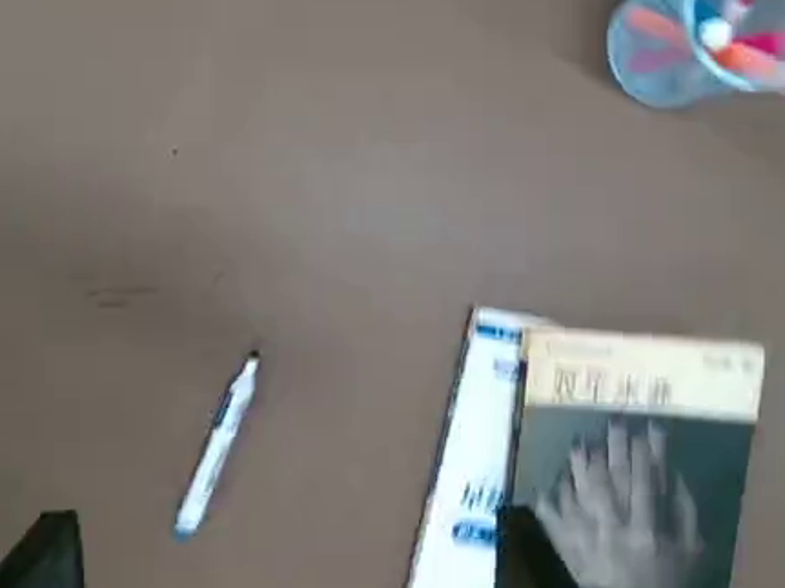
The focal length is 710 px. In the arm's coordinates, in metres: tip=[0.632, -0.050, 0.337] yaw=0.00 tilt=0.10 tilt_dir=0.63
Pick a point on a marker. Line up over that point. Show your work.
Marker: at (241, 390)
Going straight down, the gripper lands at: (282, 318)
Offset right in the image ≈ -0.029 m
Offset up in the image ≈ -0.048 m
Image right, in the arm's axes = (cos(yaw), sin(yaw)) = (cos(0.00), sin(0.00)) = (1.000, 0.000)
Image up, in the arm's axes = (-sin(yaw), cos(yaw)) = (0.000, 1.000)
Move = offset right × image right + offset up × image up = -0.029 × (1.000, 0.000) + (-0.048) × (0.000, 1.000) = (-0.029, -0.048) m
Goal = tip + move = (0.632, -0.050) + (-0.029, -0.048) = (0.603, -0.098) m
Distance to move = √((-0.029)² + (-0.048)²) = 0.056 m
Lined up before moving (within 0.02 m)? 0.056 ≥ 0.02, so no
